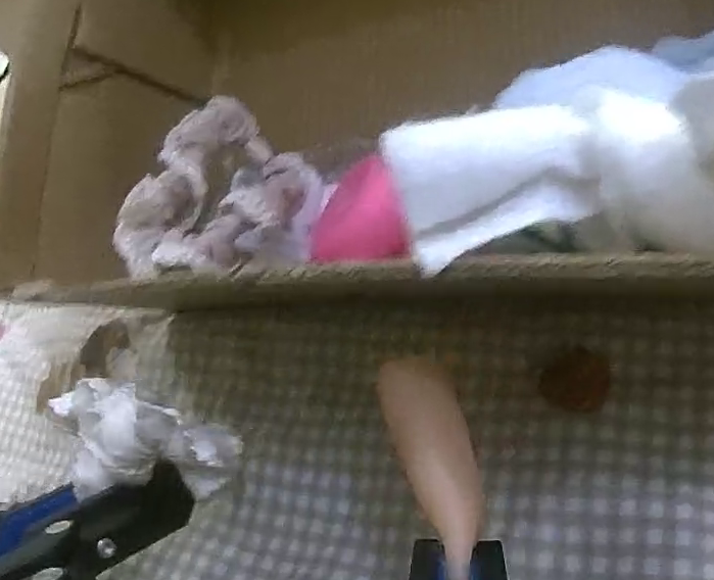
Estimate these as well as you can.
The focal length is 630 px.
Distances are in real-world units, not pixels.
distance from the point at (37, 354) to the point at (605, 202)? Roughly is fine.
29 cm.
Give me the depth of the point at (37, 354). Roughly is fine.
30 cm.
Say the depth of the point at (592, 499). Roughly is fine.
15 cm.
Estimate, in the real 3D scene, the distance from the point at (664, 145) to the point at (592, 499). Roughly is fine.
10 cm.
